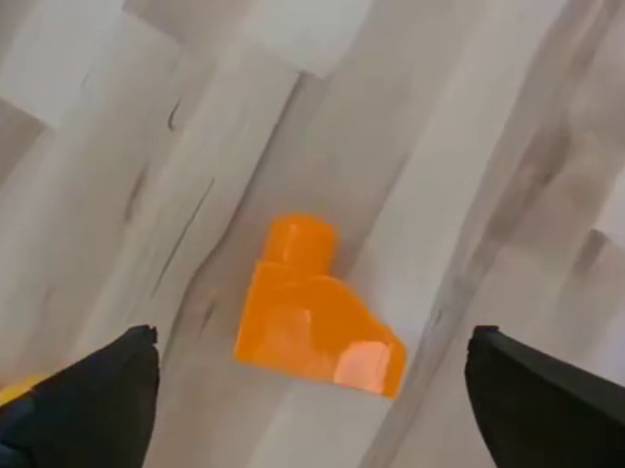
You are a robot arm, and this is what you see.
Input: Depth of the loose orange block at (x=315, y=321) from the viewer?
Output: 183 mm
Input: Is my end effector aligned on the loose orange block at (x=315, y=321) inside 50 mm?
Output: Yes
